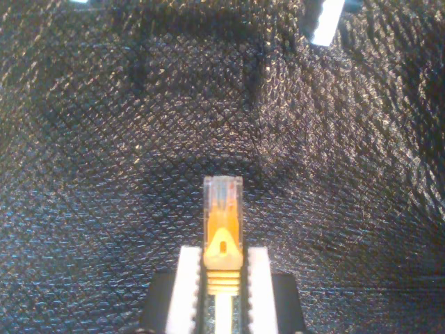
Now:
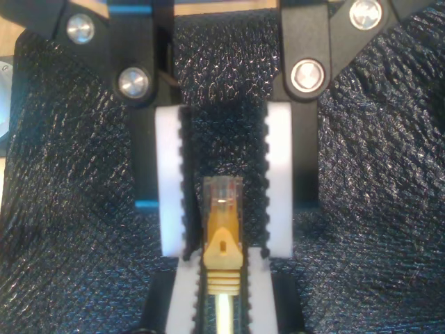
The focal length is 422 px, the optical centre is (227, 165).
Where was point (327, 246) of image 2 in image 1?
[275, 200]
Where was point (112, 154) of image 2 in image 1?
[57, 64]
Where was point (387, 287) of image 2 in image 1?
[328, 249]
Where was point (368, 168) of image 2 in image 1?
[332, 126]
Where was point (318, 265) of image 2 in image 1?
[263, 217]
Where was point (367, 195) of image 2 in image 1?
[325, 154]
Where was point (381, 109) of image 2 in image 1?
[356, 68]
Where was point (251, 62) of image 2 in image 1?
out of view
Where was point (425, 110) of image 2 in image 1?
[399, 77]
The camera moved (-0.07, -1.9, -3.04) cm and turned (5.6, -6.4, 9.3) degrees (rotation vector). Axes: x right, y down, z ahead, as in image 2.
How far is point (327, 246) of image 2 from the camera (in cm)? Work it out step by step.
Match in image 1: (275, 200)
Lens distortion: small
With the camera's turn undone = (275, 200) rotated by (-5.6, 6.4, -9.3) degrees = (333, 231)
Shift in y = 231 − 246 = -15 px
Pixels from centre = 231 − 165 = 66 px
Depth = (focal length × move down − pixels from centre × move ahead) / shift = (422 × (-1.9) − 66 × (-3.04)) / (-15) = (-801.8 − (-200.64)) / (-15) = -601.16 / (-15) = 40.1 cm
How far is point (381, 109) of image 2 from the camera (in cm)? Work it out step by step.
Match in image 1: (356, 68)
Lens distortion: small
With the camera's turn undone = (356, 68) rotated by (-5.6, 6.4, -9.3) degrees = (391, 84)
Shift in y = 84 − 109 = -25 px
Pixels from centre = 84 − 165 = -81 px
Depth = (focal length × move down − pixels from centre × move ahead) / shift = (422 × (-1.9) − (-81) × (-3.04)) / (-25) = (-801.8 − 246.24) / (-25) = -1048.04 / (-25) = 41.9 cm
